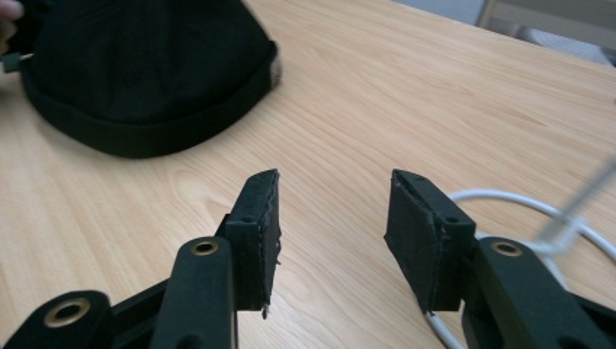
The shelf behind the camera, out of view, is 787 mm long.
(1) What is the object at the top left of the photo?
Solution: A black hat
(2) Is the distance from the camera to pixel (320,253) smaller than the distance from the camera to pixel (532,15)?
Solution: Yep.
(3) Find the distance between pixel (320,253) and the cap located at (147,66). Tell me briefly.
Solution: ~0.199 m
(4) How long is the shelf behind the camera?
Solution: The shelf behind the camera is 787 mm long.
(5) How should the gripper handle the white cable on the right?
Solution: Grip it gently, without yanking
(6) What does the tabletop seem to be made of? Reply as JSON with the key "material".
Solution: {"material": "wood or wood-look laminate"}
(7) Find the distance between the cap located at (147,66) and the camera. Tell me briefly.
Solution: That's 0.250 m.
